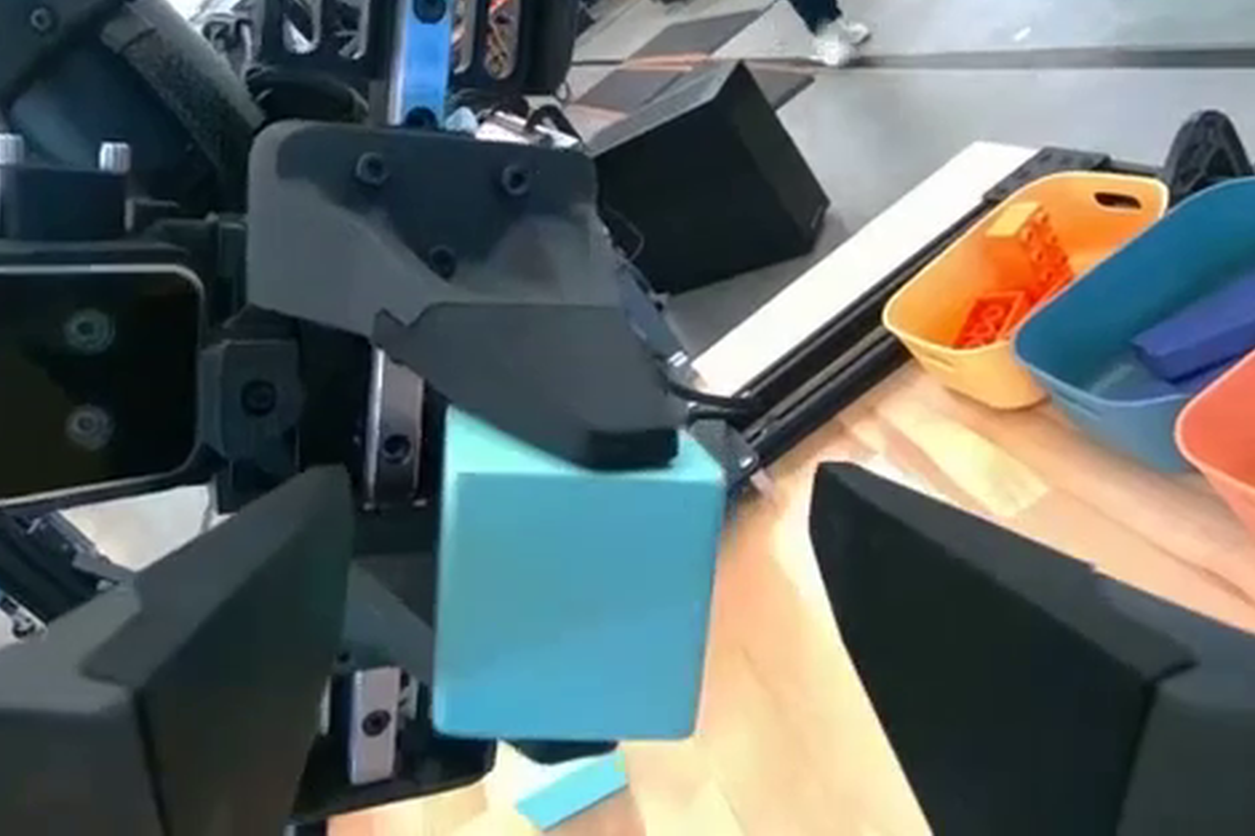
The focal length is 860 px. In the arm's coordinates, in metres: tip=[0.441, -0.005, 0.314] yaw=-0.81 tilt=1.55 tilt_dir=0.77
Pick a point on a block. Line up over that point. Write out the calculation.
Block: pixel (570, 575)
Going straight down, the gripper lands at: (597, 494)
Offset right in the image ≈ -0.009 m
Offset up in the image ≈ -0.002 m
Image right, in the arm's axes = (cos(yaw), sin(yaw)) = (cos(-0.81), sin(-0.81)) = (0.689, -0.724)
Image up, in the arm's axes = (-sin(yaw), cos(yaw)) = (0.724, 0.689)
Move = offset right · image right + offset up · image up = -0.009 · (0.689, -0.724) + (-0.002) · (0.724, 0.689) = (-0.008, 0.005) m
Target = tip + move = (0.441, -0.005) + (-0.008, 0.005) = (0.433, 0.000) m
Distance to move = √((-0.008)² + 0.005²) = 0.009 m
Lined up before the move (within 0.02 m)? 0.009 < 0.02, so yes
